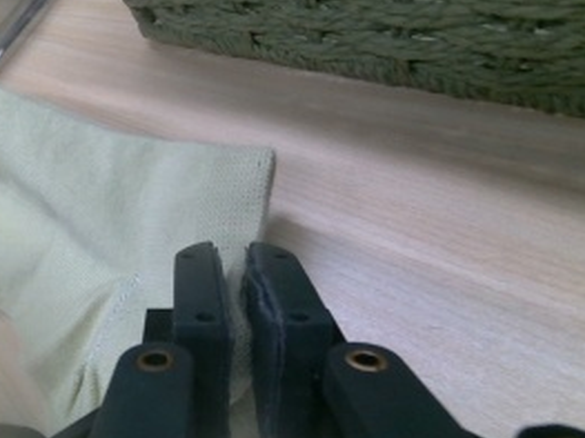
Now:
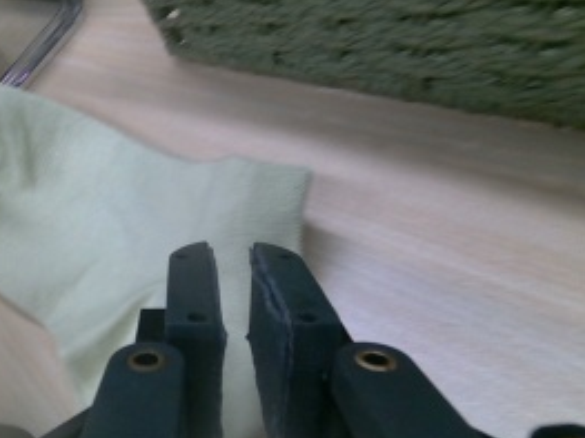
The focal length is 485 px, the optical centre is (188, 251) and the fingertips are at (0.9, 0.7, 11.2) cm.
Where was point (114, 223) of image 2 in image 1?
[76, 215]
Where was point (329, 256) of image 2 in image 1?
[304, 253]
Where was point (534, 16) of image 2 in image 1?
out of view
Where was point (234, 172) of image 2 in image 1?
[195, 156]
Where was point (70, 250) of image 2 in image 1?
[32, 244]
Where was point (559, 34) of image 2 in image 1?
[554, 11]
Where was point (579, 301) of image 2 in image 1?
[569, 303]
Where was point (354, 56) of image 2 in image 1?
[335, 37]
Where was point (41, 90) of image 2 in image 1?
[12, 73]
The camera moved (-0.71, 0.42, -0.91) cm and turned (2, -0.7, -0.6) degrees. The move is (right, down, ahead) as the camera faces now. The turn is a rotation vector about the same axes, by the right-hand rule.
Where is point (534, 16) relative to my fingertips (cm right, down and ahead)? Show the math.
Match in image 1: out of view, so can't triangulate
Estimated depth ≈ 11.4 cm
Right of the camera ≈ 8.3 cm
Down from the camera ≈ -5.6 cm
From the fingertips = (right, down, depth) - fingertips = (8.3, -5.6, 11.4) - (0.9, 0.7, 11.2) = (7.4, -6.3, 0.2) cm
Between the fingers? no
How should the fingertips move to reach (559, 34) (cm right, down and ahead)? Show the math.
Match in image 1: (554, 11)
Lens distortion: small
Corrected for the turn = (554, 11) rotated by (-2, 0.7, 0.6) degrees = (560, 33)
Disparity in x = 560 - 559 = 1 px, too small to triangulate
Estimated depth ≈ 11.4 cm
Right of the camera = (x - centre x) * depth / focal length = (559 - 188) * 11.4 / 485 = 8.7 cm
Down from the camera = (y - centre y) * depth / focal length = (34 - 251) * 11.4 / 485 = -5.1 cm
From the fingertips = (right, down, depth) - fingertips = (8.7, -5.1, 11.4) - (0.9, 0.7, 11.2) = (7.8, -5.8, 0.2) cm
Between the fingers? no
